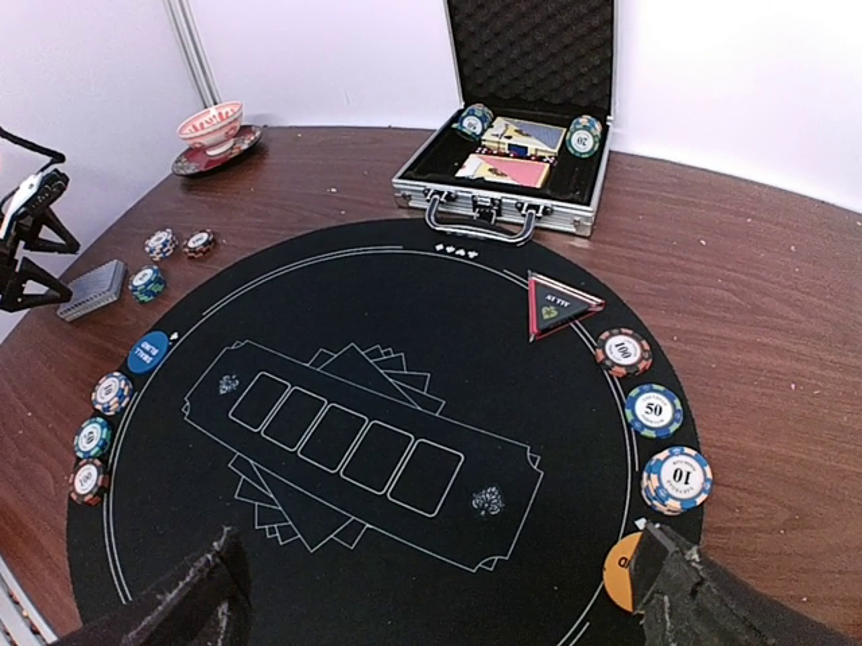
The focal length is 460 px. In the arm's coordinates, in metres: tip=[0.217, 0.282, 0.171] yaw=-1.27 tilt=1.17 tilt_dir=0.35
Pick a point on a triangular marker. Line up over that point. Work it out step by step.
Triangular marker: pixel (558, 303)
Spot straight below the gripper: (481, 623)
Error right in the image ≈ 0.073 m
Error up in the image ≈ 0.225 m
Image right, in the arm's axes = (cos(yaw), sin(yaw)) = (cos(-1.27), sin(-1.27)) = (0.296, -0.955)
Image up, in the arm's axes = (-sin(yaw), cos(yaw)) = (0.955, 0.296)
Move = error right × image right + error up × image up = 0.073 × (0.296, -0.955) + 0.225 × (0.955, 0.296) = (0.236, -0.003) m
Target = tip + move = (0.217, 0.282) + (0.236, -0.003) = (0.453, 0.279) m
Length of the move = √(0.236² + (-0.003)²) = 0.236 m
Lined up already (within 0.02 m)? 0.236 ≥ 0.02, so no
